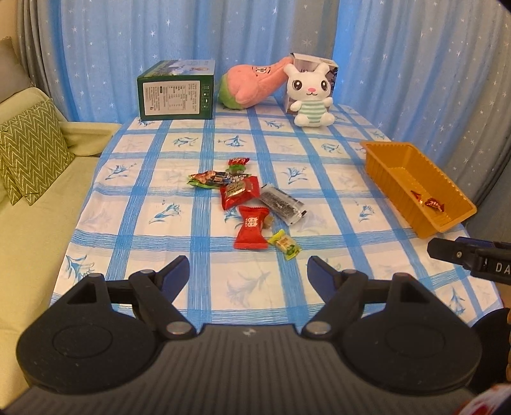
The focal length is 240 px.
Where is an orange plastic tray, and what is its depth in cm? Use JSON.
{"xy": [398, 167], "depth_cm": 54.8}
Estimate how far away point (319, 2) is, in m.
0.57
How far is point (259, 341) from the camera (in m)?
0.06
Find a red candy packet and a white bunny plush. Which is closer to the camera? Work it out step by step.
Red candy packet: pixel (249, 238), depth ~ 33.0 cm
White bunny plush: pixel (309, 88), depth ~ 56.9 cm
Comparison: 33.0 < 56.9
Closer: red candy packet
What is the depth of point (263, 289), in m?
0.29
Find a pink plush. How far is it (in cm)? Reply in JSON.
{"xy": [245, 85], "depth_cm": 61.1}
